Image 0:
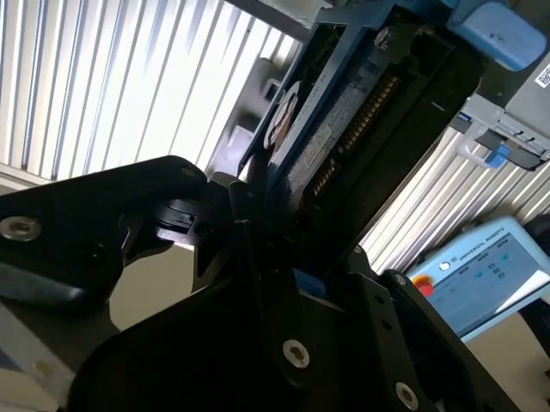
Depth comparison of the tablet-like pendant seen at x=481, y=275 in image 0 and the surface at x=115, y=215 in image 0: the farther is the tablet-like pendant seen at x=481, y=275 in image 0.
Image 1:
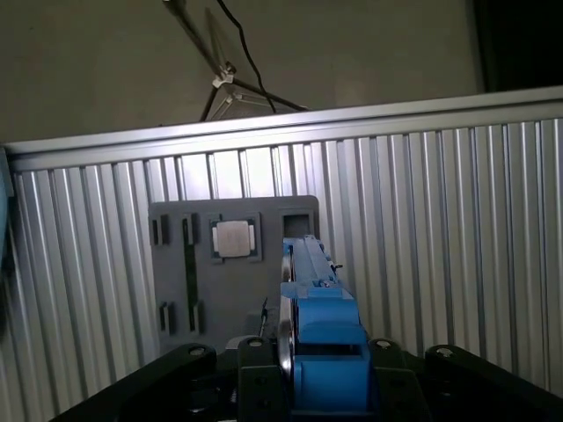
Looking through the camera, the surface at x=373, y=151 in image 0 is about 9.7 centimeters away.
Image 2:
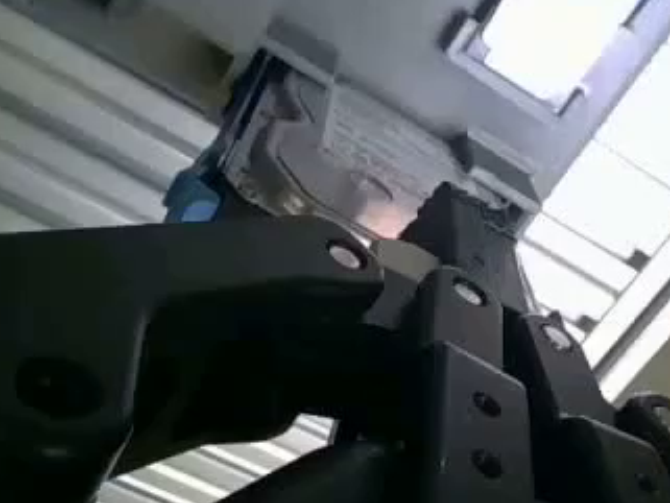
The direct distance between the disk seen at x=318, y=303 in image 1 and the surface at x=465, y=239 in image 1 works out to 37.2 centimeters.
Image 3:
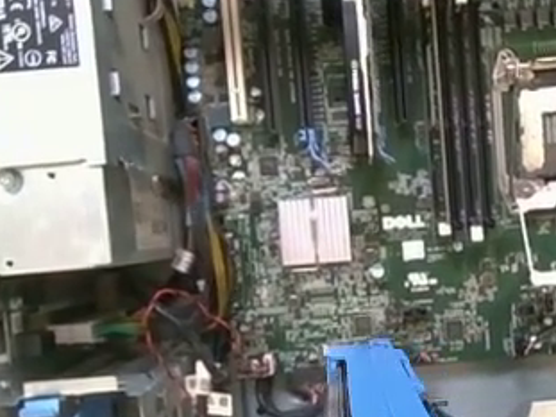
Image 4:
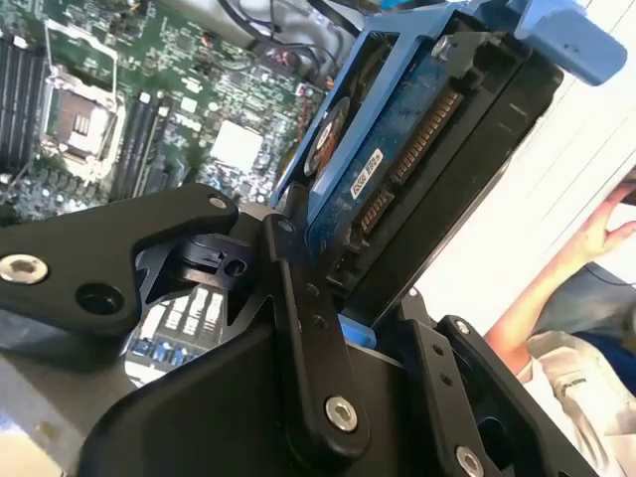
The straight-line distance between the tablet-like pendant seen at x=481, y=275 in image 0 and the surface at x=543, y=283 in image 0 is 13.5 centimeters.
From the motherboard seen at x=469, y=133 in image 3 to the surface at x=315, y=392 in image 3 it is 19.4 centimeters.
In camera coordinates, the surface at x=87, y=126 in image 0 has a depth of 46.1 centimeters.
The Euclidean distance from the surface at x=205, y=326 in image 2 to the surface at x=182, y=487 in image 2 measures 36.4 centimeters.
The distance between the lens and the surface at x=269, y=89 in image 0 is 40.9 centimeters.
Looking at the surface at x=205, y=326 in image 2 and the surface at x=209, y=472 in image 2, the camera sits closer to the surface at x=205, y=326 in image 2.
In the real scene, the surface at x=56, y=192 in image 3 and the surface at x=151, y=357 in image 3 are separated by 10.8 centimeters, point to point.
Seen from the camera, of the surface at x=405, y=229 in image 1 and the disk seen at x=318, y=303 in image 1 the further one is the surface at x=405, y=229 in image 1.
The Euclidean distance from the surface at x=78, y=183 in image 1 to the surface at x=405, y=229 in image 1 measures 40.4 centimeters.
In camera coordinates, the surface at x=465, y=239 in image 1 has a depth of 42.6 centimeters.
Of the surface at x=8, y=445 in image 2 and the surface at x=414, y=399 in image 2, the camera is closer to the surface at x=8, y=445 in image 2.
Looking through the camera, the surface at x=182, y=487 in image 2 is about 43.7 centimeters away.
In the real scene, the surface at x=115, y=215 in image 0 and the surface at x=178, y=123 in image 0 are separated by 40.3 centimeters, point to point.
